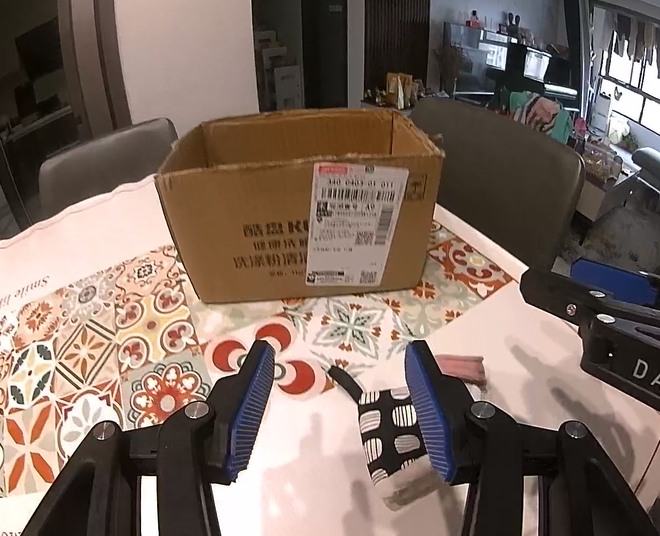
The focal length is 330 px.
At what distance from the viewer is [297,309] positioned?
0.32 m

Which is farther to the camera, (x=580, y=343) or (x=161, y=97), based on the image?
(x=161, y=97)

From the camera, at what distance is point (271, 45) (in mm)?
3181

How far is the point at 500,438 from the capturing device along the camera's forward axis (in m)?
0.06

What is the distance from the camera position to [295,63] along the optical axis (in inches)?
123.58

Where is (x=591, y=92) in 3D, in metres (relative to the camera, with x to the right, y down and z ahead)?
(3.749, -2.531, 3.081)

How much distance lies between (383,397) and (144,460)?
0.626ft

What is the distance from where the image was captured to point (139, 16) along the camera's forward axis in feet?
2.80

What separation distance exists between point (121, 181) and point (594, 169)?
2145 mm

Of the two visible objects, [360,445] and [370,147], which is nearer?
[360,445]

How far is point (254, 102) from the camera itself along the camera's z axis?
4.437 ft

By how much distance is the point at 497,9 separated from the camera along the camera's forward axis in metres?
2.27

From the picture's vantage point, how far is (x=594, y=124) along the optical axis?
3.50 meters

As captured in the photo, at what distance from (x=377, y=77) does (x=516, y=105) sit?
5.210 feet

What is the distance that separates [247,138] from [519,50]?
12.445 ft

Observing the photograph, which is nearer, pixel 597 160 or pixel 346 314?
pixel 346 314

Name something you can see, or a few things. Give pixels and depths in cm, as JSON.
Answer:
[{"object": "open cardboard box", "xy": [301, 217], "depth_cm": 26.3}]

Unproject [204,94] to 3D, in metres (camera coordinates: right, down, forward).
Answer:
(-0.552, -0.755, 1.221)
